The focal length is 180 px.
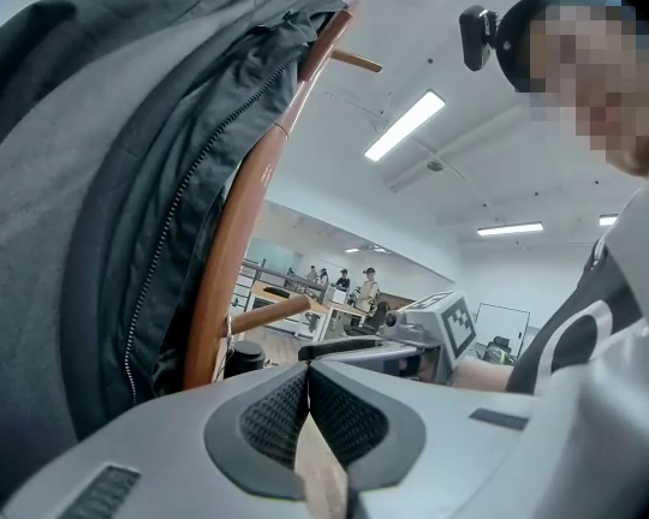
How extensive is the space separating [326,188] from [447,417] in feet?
11.598

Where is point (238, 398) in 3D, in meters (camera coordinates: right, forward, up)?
(-0.033, 0.055, -0.055)

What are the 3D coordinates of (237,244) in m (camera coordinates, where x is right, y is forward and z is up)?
(-0.074, 0.144, 0.014)

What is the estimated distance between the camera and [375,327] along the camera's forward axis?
324.9 centimetres

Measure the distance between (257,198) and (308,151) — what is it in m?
3.554

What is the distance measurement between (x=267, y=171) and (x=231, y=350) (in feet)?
0.559

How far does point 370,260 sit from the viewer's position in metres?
4.566

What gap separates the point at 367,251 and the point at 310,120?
3.130 meters

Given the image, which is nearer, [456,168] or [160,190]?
[160,190]

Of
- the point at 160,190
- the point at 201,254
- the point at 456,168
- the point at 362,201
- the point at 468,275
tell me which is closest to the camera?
the point at 160,190

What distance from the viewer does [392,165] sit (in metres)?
3.167

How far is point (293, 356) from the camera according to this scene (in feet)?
7.323

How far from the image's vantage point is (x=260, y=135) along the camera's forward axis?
0.122m

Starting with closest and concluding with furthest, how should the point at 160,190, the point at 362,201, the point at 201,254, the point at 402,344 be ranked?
the point at 160,190, the point at 201,254, the point at 402,344, the point at 362,201

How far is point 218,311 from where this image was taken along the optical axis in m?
0.135

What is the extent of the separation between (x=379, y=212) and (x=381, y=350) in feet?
12.458

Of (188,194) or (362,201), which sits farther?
(362,201)

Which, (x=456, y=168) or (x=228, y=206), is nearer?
(x=228, y=206)

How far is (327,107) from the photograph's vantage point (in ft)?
7.488

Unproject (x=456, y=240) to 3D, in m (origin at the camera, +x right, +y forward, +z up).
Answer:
(3.479, 4.339, 0.531)

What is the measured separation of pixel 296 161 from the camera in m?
3.088

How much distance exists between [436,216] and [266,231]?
4.117 meters

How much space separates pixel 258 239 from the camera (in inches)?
157.48
